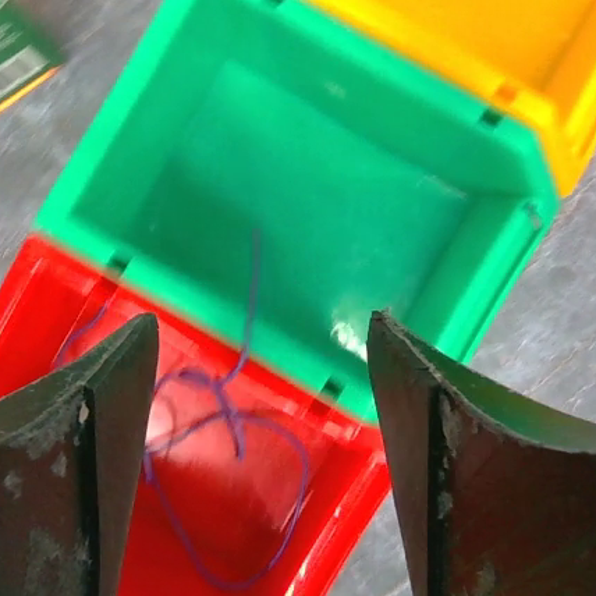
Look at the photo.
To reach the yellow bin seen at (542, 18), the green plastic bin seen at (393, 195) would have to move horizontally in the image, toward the right.
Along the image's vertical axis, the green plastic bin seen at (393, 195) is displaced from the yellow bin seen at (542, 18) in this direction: down.
